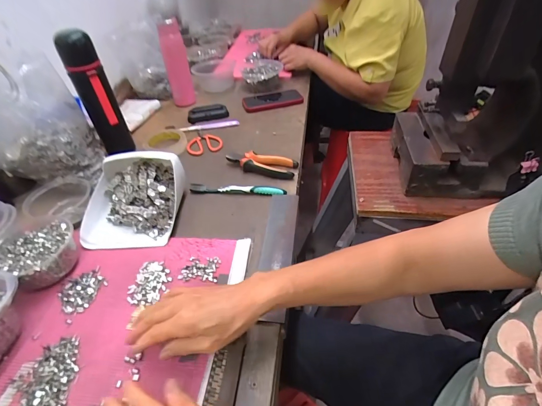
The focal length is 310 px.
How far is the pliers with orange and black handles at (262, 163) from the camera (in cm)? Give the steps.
Edges: (227, 154), (296, 168)
True span across the view ≈ 14.8 cm
Span in the image = √((296 − 227)² + (168 − 154)²) = 70 px
Distance from the camera = focal length × true span ÷ span in the image = 310 × 14.8 ÷ 70 = 65.5 cm
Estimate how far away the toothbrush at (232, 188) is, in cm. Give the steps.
Edges: (189, 188), (286, 191)
True span across the view ≈ 18.7 cm
Span in the image = √((286 − 189)² + (191 − 188)²) = 97 px
Distance from the camera = focal length × true span ÷ span in the image = 310 × 18.7 ÷ 97 = 59.8 cm
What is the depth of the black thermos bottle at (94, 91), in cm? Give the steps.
Edges: (67, 29), (119, 153)
True span across the view ≈ 28.2 cm
Span in the image = √((119 − 67)² + (153 − 29)²) = 134 px
Distance from the camera = focal length × true span ÷ span in the image = 310 × 28.2 ÷ 134 = 65.2 cm
